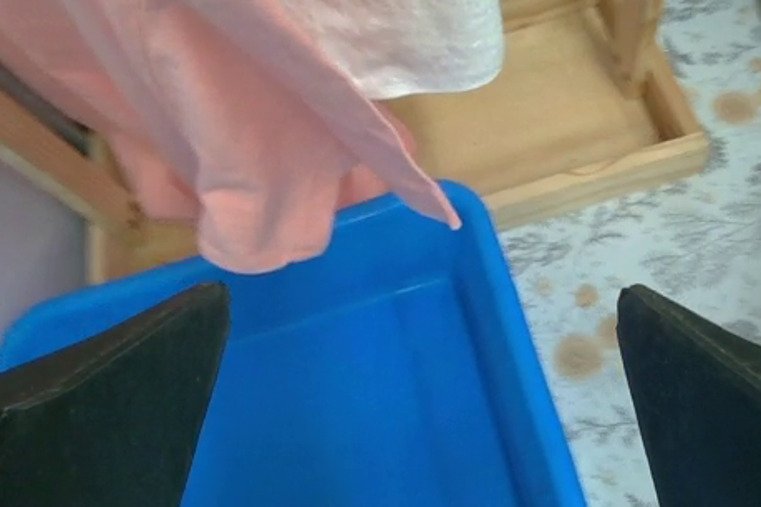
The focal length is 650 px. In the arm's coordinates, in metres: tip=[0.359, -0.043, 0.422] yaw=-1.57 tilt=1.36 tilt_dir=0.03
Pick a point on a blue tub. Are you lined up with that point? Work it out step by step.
Blue tub: at (385, 461)
Going straight down, the gripper lands at: (508, 476)
Offset right in the picture: about -0.101 m
Offset up in the picture: about 0.013 m
Picture right, in the arm's axes = (cos(yaw), sin(yaw)) = (cos(-1.57), sin(-1.57)) = (0.001, -1.000)
Picture up, in the arm's axes = (-sin(yaw), cos(yaw)) = (1.000, 0.001)
Move = offset right * picture right + offset up * picture up = -0.101 * (0.001, -1.000) + 0.013 * (1.000, 0.001) = (0.013, 0.101) m
Target = tip + move = (0.359, -0.043) + (0.013, 0.101) = (0.372, 0.058) m
Distance to move = sqrt(0.013^2 + 0.101^2) = 0.102 m
Lined up (within 0.02 m)? 0.102 >= 0.02, so no
